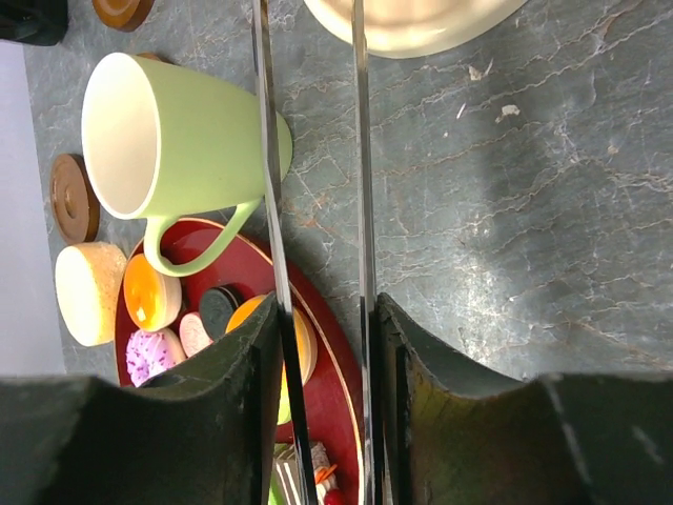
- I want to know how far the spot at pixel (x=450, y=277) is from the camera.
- 21.8 centimeters
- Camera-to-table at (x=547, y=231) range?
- 18.7 centimeters
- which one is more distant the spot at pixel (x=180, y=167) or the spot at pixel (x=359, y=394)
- The spot at pixel (x=359, y=394)
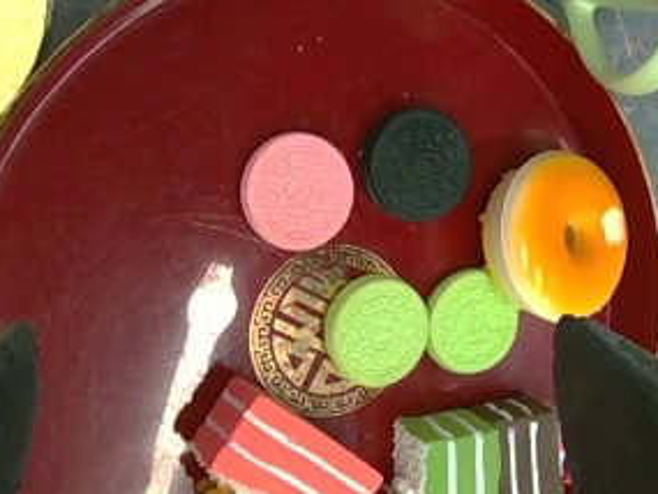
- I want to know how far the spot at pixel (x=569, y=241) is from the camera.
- 37.6 centimeters
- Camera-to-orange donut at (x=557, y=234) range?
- 36.4 centimeters
